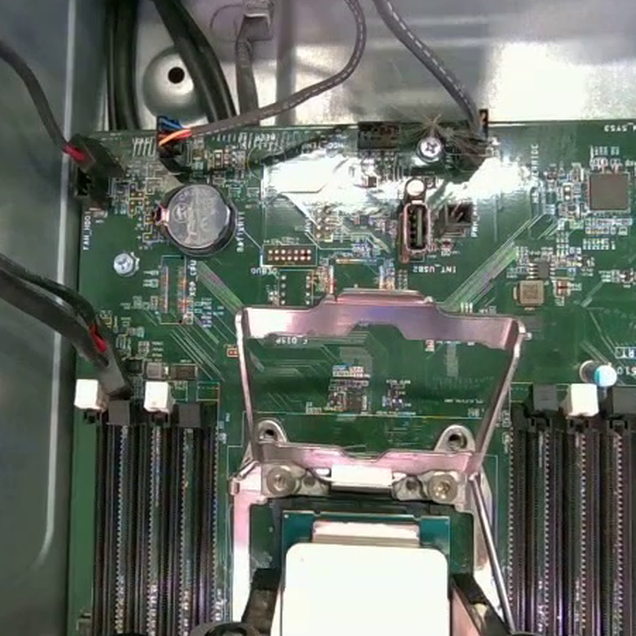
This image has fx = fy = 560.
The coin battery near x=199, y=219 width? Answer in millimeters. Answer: 22 mm
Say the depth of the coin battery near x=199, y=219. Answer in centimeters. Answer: 16.2 cm
